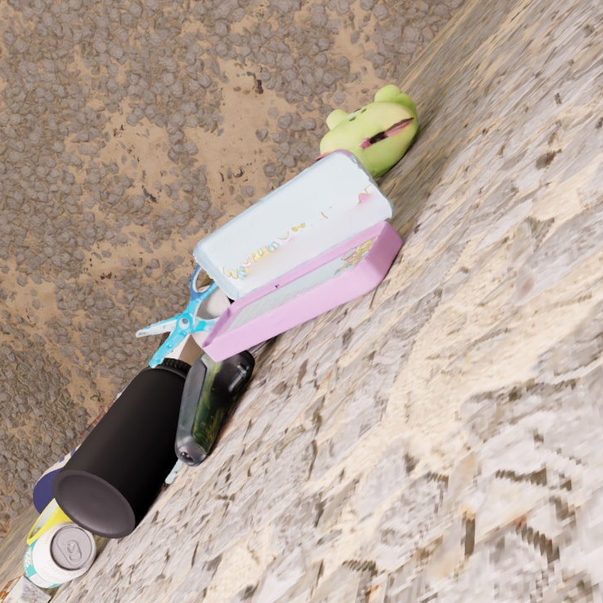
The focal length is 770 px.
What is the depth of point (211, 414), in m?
0.670
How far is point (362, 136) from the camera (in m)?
0.979
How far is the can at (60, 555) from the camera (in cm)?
78.0
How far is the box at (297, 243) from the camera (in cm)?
65.3
